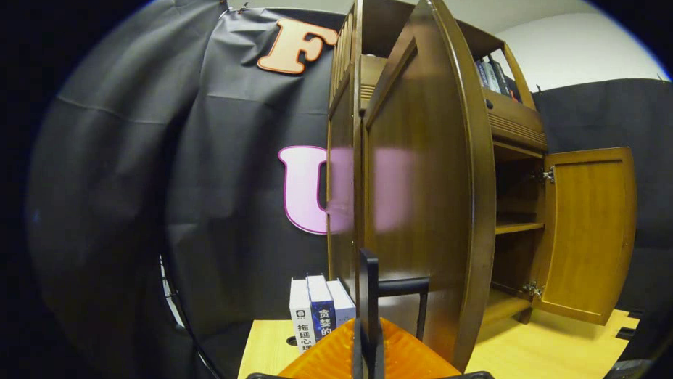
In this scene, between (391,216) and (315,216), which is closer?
(391,216)

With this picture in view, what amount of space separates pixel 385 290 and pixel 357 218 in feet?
0.73

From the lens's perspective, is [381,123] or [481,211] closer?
[481,211]

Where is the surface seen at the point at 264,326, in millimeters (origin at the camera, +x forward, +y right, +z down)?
(578, -242, 467)

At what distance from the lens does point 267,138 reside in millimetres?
621

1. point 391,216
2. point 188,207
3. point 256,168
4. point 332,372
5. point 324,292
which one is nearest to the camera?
point 332,372

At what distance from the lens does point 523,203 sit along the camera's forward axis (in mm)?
506

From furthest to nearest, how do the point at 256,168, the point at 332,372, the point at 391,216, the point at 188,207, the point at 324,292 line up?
the point at 256,168 > the point at 188,207 > the point at 324,292 > the point at 391,216 > the point at 332,372

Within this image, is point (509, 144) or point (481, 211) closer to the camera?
point (481, 211)

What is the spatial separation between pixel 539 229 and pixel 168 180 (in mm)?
924

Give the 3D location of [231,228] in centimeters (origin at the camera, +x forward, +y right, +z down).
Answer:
(53.1, -26.4, 10.1)

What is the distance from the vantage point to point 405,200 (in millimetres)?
169

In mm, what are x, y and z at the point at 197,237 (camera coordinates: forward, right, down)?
(448, -319, 109)

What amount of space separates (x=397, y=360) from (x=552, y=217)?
24.39 inches

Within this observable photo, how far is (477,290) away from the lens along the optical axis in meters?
0.08

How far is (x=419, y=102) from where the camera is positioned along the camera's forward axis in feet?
0.46

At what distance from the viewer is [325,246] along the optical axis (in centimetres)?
68.5

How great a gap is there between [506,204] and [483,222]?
26.80 inches

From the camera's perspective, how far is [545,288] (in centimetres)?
37.9

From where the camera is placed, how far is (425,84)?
4.98 inches

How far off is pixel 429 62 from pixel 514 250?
696 mm

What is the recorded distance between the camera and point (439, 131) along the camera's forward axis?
4.45 inches

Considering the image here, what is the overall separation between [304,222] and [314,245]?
0.275 ft
